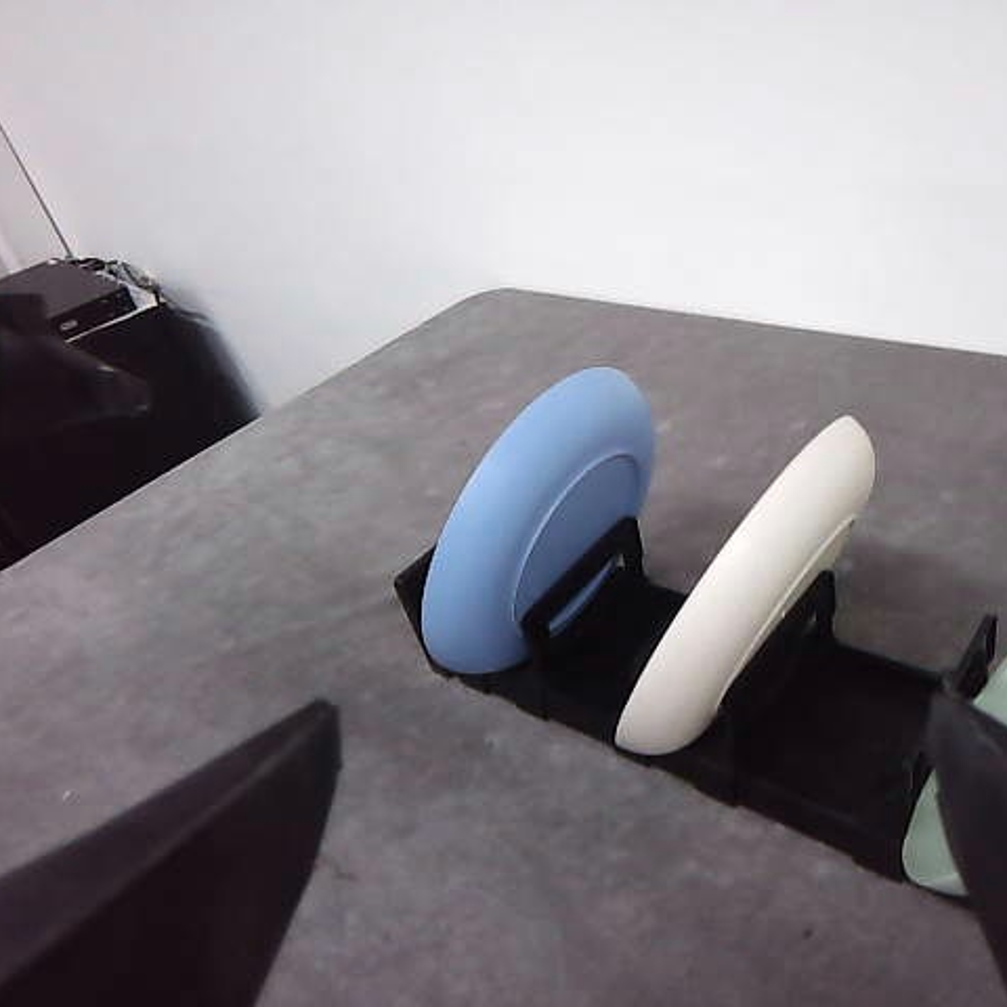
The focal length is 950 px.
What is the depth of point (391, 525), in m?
0.77
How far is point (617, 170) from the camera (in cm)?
93.5
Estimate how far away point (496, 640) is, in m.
0.52
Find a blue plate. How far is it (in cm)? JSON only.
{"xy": [567, 470], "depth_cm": 49.3}
